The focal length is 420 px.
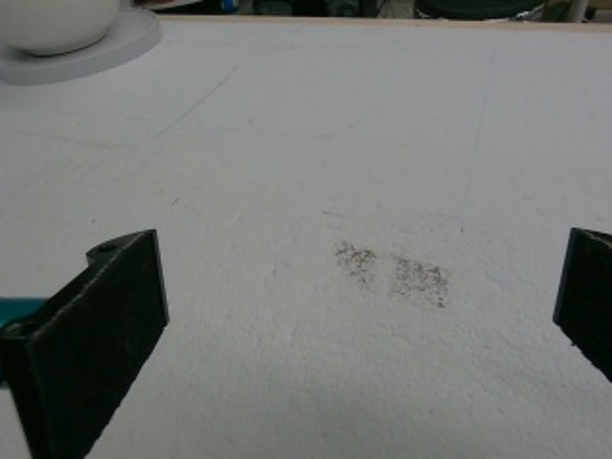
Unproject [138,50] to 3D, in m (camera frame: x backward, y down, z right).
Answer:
(-0.403, -0.173, -0.162)

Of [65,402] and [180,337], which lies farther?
[180,337]

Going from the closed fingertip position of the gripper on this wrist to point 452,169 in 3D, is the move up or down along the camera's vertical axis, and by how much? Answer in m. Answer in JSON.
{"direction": "up", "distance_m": 0.039}

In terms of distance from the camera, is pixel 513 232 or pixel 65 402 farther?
pixel 513 232

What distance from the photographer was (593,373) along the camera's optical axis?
0.14 metres

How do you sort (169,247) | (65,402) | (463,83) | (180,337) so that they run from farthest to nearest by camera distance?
(463,83) > (169,247) > (180,337) > (65,402)

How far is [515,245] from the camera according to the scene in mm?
178

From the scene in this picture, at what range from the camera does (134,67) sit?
0.39 m

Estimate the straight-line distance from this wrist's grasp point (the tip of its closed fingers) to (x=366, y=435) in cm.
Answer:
6.2

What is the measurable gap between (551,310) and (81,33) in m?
0.43

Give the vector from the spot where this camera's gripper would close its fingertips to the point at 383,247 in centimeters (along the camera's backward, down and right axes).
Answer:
(-7.4, 0.2, 2.3)

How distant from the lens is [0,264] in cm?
20.9

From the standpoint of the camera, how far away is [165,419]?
0.14 metres

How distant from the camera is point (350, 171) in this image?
0.755 feet

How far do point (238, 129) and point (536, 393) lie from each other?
0.735 feet

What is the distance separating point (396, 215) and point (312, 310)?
6.6cm

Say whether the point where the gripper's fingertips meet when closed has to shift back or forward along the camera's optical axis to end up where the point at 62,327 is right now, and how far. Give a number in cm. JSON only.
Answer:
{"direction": "back", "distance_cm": 5.0}

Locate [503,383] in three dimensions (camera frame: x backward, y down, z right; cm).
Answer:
(-13.7, 5.1, 6.6)

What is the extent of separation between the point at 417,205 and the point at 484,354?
0.267 feet

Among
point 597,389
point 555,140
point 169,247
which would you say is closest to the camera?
point 597,389

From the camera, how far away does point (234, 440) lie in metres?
0.14

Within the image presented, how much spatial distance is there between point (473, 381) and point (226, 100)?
256 millimetres

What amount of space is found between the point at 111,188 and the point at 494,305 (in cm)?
21.3

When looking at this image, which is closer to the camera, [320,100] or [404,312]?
[404,312]

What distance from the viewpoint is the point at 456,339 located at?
0.15 meters

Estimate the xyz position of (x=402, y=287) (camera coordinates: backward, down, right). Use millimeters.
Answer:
(-170, 24, 40)

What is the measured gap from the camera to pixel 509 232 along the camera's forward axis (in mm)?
184
